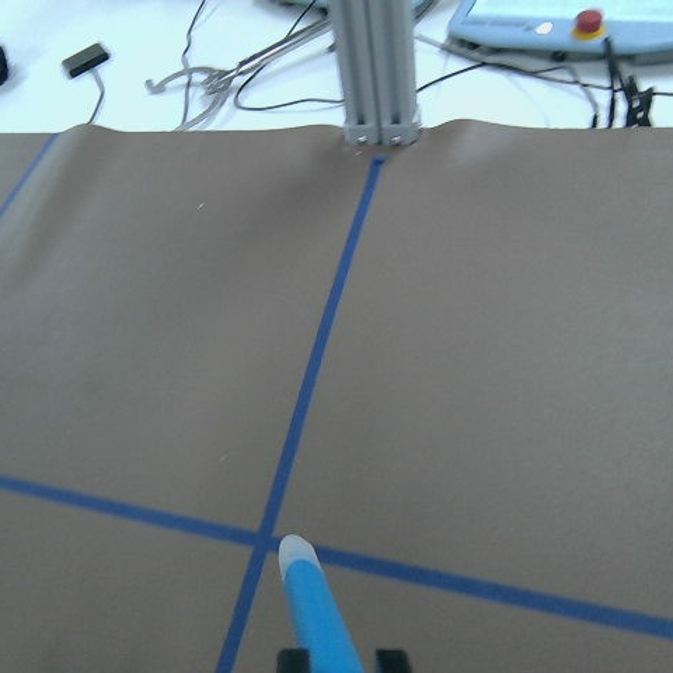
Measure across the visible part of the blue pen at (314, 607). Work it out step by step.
Real size ≈ 1.3 cm
Endpoints: (292, 617), (333, 600)
Size in pixels = √((333 - 292)² + (617 - 600)²) = 44 px
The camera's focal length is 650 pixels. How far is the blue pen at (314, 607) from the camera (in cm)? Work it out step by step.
Distance = focal length × real size / size in pixels = 650 × 1.3 / 44 = 19.2 cm
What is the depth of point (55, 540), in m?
0.46
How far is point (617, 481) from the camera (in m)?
0.39
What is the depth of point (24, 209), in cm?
69.2
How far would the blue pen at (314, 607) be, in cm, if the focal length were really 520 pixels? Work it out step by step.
Distance = focal length × real size / size in pixels = 520 × 1.3 / 44 = 15.4 cm
